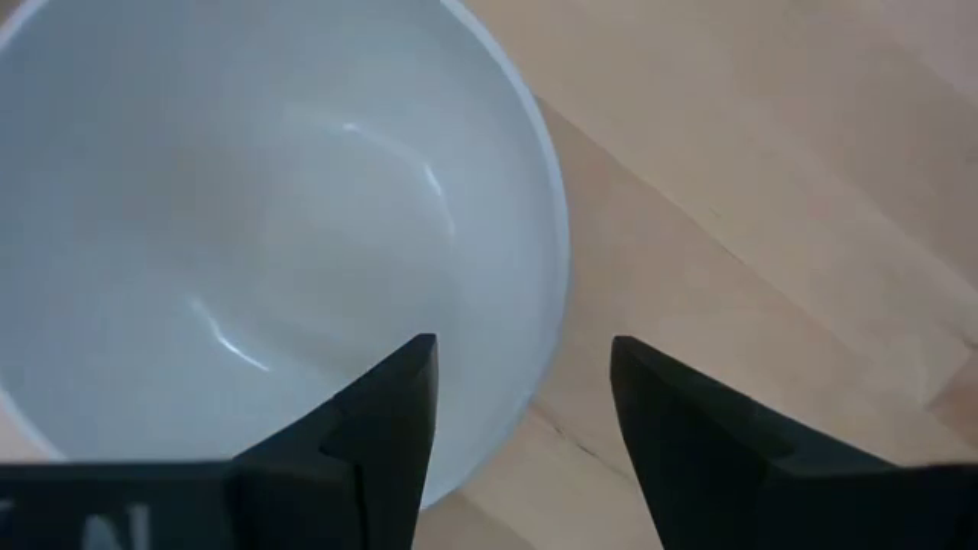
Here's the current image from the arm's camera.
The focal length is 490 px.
| left-right and up-down from the gripper axis to the top white bowl at (283, 205) | Left: 8.5 cm; up: 1.6 cm. |
| forward reach from the fingertips to the top white bowl at (283, 205) | 8.0 cm. |
